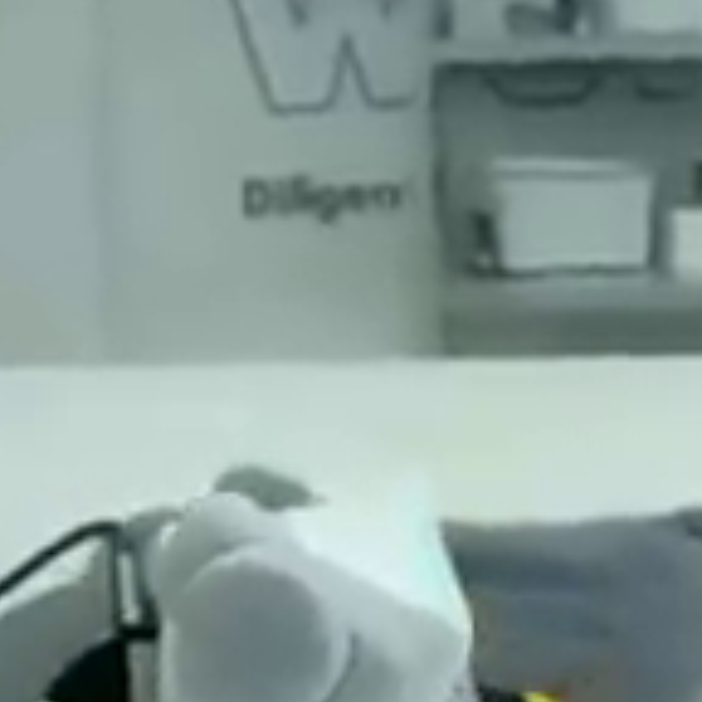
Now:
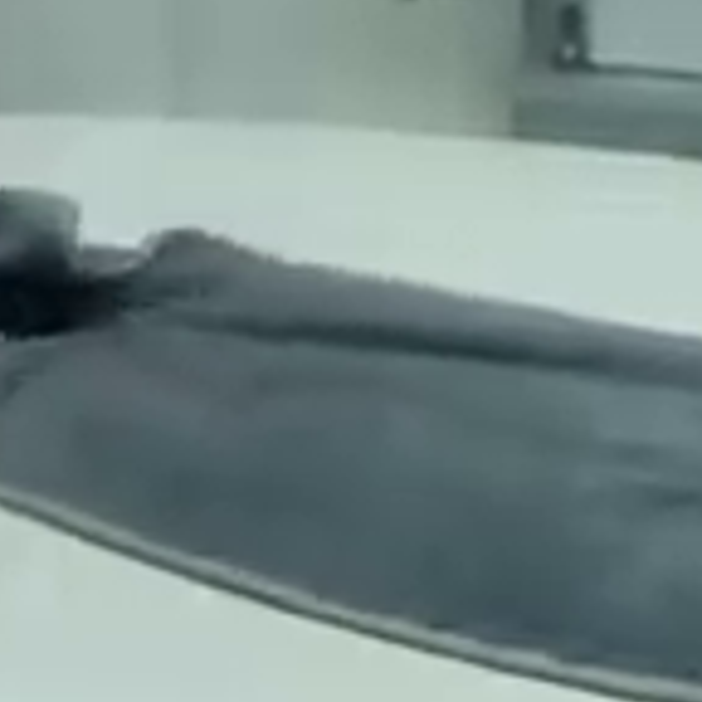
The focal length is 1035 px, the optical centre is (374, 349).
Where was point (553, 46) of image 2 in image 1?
[469, 256]
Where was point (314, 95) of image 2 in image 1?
[244, 328]
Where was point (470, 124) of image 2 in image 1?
[397, 344]
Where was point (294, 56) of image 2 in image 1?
[222, 291]
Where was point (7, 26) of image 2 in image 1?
out of view
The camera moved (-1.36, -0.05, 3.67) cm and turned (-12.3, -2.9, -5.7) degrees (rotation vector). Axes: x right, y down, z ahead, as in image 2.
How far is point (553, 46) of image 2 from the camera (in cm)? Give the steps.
Same point in image 1: (469, 256)
Lens distortion: too large to triangulate
Depth ≈ 252.5 cm
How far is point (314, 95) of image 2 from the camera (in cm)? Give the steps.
Same point in image 1: (244, 328)
Lens distortion: too large to triangulate
Depth ≈ 288.1 cm
